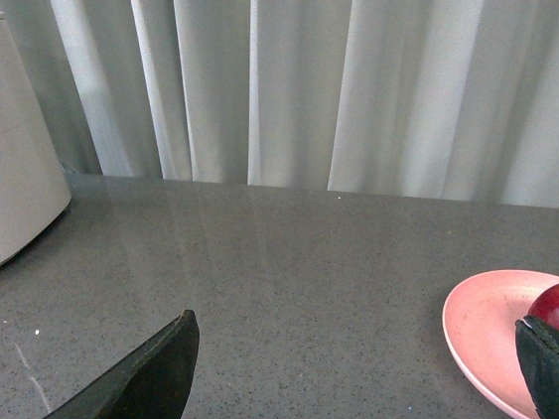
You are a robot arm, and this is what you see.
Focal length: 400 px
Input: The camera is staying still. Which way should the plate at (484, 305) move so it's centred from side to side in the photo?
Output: left
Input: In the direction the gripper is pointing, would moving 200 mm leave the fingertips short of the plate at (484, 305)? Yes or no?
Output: Yes
